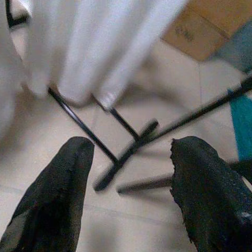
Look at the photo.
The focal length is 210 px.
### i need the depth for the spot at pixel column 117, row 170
Approximately 74.5cm.

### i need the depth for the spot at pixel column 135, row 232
Approximately 70.1cm.

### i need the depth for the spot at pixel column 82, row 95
Approximately 67.9cm.

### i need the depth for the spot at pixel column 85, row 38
Approximately 48.3cm.

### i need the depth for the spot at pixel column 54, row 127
Approximately 70.7cm.

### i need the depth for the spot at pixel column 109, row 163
Approximately 74.7cm.

